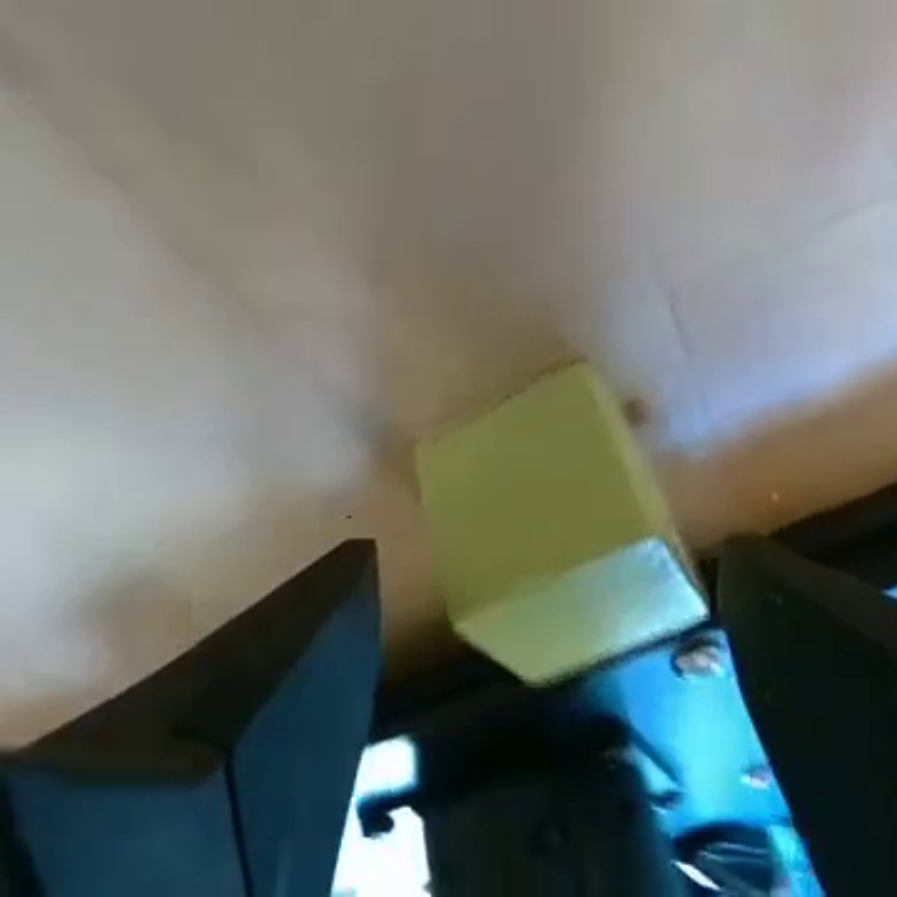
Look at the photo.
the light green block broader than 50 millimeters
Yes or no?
No.
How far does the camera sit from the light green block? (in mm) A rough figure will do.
101 millimeters.
